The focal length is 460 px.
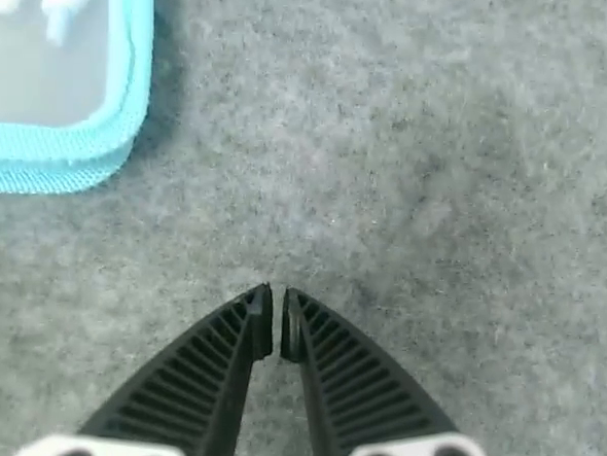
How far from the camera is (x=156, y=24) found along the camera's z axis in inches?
6.53

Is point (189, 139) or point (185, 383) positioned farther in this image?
point (189, 139)

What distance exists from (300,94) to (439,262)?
79 millimetres

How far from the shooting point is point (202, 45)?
0.548ft

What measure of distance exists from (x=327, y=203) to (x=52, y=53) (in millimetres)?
105

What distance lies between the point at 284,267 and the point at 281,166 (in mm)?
35

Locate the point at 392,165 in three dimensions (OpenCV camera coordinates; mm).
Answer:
(33, -23, 169)

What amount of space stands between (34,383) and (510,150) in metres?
0.180

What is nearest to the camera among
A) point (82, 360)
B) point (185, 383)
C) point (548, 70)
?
point (185, 383)

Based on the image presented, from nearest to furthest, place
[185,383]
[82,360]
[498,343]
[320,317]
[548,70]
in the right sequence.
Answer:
[185,383] < [320,317] < [82,360] < [498,343] < [548,70]

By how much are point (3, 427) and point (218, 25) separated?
14.5 centimetres

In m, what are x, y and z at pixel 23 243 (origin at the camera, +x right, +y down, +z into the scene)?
(-0.084, 0.005, 0.142)

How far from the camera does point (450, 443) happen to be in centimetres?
7.4

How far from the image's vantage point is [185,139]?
158 millimetres

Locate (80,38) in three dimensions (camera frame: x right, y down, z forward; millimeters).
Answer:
(-76, -64, 160)

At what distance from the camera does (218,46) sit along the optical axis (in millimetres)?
168

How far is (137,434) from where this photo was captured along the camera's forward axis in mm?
78

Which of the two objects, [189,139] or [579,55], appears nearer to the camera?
[189,139]

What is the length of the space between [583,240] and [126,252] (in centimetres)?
16.6

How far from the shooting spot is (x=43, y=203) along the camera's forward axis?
0.478 ft

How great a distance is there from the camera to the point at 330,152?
0.543 feet

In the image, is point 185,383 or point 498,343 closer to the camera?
point 185,383

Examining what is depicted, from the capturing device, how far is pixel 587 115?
0.189 metres
